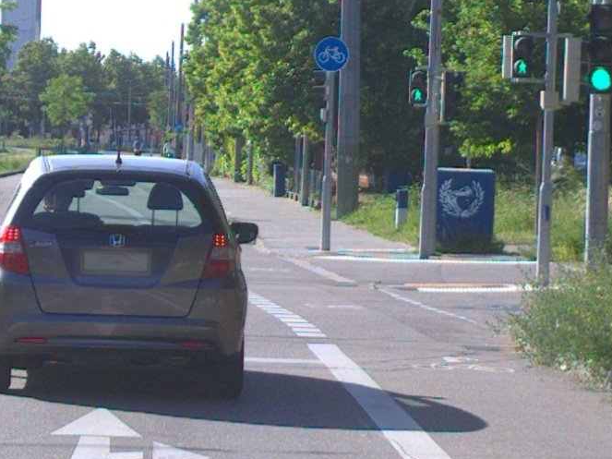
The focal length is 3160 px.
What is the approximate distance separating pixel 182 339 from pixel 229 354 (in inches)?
11.9

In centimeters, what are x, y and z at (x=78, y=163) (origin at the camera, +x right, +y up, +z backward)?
(-141, 40, -1953)

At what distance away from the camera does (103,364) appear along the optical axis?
19.1 m

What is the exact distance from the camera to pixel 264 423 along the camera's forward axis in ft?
60.1

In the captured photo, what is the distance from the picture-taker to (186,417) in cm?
1860

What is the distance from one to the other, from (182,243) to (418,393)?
2.92 metres

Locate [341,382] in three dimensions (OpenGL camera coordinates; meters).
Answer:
(0.25, -1.06, -22.06)

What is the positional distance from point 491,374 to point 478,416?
3.76m

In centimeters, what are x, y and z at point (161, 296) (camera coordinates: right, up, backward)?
(-86, -40, -1883)

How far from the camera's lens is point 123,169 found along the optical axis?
19.2 meters

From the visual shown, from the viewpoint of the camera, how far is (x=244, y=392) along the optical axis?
63.8 ft

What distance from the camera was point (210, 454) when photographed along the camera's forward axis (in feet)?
53.7

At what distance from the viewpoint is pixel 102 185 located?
19.2m

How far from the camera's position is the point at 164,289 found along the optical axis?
62.2ft

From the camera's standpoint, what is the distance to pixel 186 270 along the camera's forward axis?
61.7 feet
